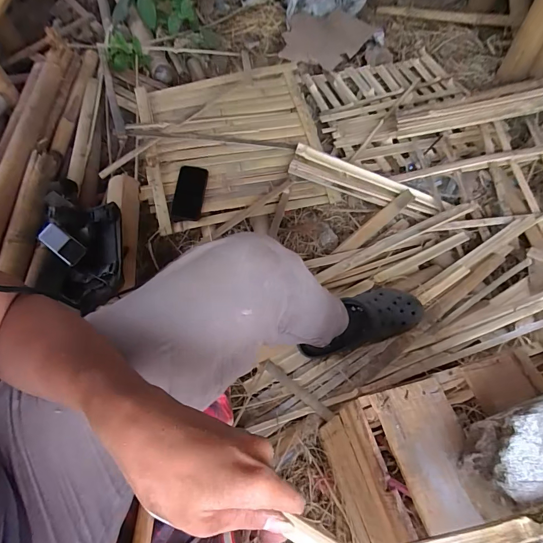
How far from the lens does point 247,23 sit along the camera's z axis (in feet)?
4.853

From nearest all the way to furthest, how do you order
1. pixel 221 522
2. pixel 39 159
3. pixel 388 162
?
pixel 221 522
pixel 39 159
pixel 388 162

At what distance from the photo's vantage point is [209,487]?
0.196m

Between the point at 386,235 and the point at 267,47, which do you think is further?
the point at 267,47

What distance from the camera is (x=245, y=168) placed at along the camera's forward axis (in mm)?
1011

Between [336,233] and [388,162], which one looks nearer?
[336,233]

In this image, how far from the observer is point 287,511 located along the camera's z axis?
8.54 inches

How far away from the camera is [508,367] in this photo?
473 millimetres

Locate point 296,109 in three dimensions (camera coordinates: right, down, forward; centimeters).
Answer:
(6.6, -46.7, 108.3)

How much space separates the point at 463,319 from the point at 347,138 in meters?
0.644

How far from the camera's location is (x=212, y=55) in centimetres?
134.4

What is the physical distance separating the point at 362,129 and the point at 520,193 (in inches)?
18.67

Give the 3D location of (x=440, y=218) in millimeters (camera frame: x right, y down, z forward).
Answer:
(429, -131, 964)

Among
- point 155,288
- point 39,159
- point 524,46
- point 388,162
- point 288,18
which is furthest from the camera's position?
point 288,18

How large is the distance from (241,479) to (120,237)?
0.736m

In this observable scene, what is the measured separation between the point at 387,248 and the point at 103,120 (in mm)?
961

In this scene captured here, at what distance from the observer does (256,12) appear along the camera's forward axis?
1500mm

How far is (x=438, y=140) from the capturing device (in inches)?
43.22

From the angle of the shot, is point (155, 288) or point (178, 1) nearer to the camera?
point (155, 288)

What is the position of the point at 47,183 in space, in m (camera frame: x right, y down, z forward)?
(-0.575, -0.225, 0.871)

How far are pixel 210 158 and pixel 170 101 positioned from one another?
0.227 meters

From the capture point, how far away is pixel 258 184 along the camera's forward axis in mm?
1006

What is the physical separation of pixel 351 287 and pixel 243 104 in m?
0.639
